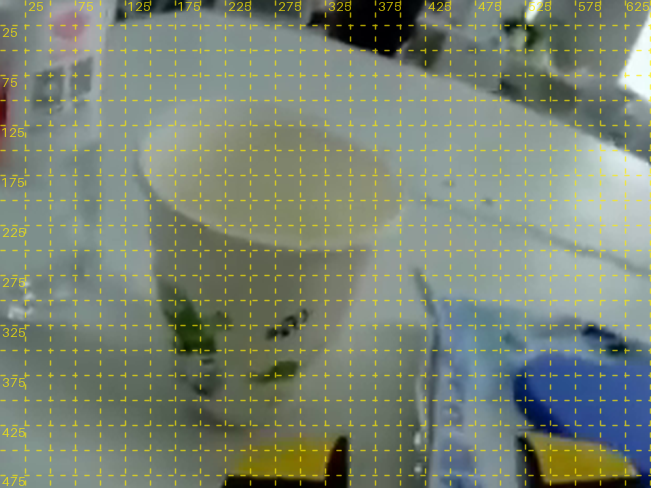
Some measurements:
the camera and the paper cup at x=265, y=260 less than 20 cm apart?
yes
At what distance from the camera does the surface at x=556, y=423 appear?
14.6 cm
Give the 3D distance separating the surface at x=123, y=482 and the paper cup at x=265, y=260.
8.4 cm
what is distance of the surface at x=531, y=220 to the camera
33.5 cm
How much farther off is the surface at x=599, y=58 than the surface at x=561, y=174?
335.6 cm
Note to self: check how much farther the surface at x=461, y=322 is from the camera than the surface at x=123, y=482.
7.8 cm
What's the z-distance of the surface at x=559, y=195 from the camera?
41.1 cm
